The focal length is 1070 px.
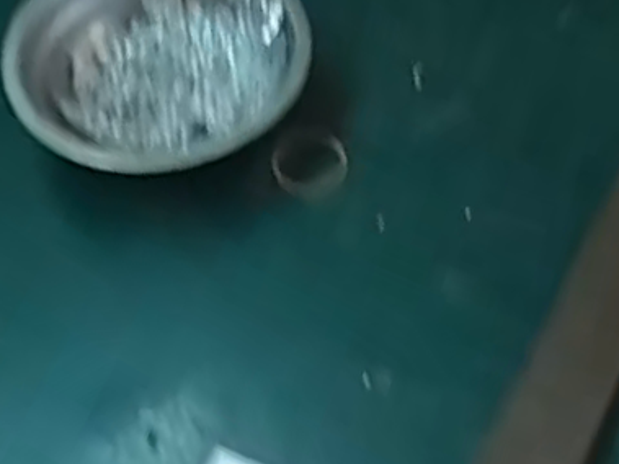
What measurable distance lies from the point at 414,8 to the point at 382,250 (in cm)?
14.0

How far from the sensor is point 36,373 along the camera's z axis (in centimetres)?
40.2

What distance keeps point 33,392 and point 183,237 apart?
0.09 meters

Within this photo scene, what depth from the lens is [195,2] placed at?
0.49 metres

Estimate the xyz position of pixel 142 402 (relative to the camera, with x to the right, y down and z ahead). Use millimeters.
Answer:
(-61, 62, 393)

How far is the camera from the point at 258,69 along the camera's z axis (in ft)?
1.54

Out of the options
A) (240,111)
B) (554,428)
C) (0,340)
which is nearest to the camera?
(554,428)

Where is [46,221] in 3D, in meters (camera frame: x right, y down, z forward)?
(-0.110, -0.005, 0.448)

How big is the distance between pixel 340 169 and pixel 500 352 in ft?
0.35

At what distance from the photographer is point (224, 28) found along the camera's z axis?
0.49m

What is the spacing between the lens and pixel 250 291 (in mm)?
418

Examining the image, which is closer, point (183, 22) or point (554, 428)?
point (554, 428)

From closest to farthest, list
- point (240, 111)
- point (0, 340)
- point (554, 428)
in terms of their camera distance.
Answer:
1. point (554, 428)
2. point (0, 340)
3. point (240, 111)

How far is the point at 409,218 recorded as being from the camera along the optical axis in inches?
17.29

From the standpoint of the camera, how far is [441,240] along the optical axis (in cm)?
43.0

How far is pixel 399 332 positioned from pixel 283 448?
65 millimetres

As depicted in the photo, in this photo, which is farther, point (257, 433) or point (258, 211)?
point (258, 211)

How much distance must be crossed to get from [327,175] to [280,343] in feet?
0.27

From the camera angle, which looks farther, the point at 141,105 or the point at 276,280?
the point at 141,105

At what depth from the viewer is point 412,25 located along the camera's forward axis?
502mm

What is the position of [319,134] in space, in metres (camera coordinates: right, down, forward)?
(0.004, -0.042, 0.457)

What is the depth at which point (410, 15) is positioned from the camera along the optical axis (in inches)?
19.92

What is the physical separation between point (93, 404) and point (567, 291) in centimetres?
18.2
